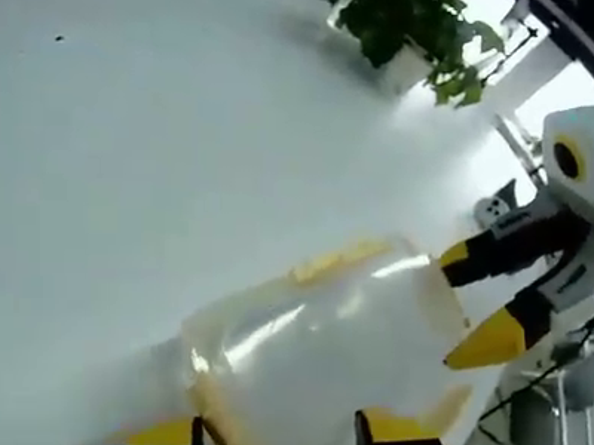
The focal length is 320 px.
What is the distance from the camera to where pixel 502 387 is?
58.55 inches

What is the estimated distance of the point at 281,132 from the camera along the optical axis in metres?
0.32

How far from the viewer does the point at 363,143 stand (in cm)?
40.3

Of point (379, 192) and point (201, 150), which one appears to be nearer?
point (201, 150)

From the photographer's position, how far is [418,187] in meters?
0.42

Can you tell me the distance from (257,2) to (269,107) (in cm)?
46.1

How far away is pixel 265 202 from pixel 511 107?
543.6cm

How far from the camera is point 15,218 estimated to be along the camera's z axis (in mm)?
143

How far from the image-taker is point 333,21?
0.73 metres

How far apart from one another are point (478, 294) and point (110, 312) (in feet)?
1.38

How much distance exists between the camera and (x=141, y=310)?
0.16m

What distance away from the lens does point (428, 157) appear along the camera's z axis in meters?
0.51

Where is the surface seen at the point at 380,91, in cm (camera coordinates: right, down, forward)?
(16.7, -26.6, 57.8)

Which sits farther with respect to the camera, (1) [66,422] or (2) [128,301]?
(2) [128,301]

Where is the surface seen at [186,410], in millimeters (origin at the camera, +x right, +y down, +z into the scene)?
(-61, 101, 142)

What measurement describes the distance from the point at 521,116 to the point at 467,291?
520.2cm

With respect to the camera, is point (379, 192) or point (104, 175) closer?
point (104, 175)
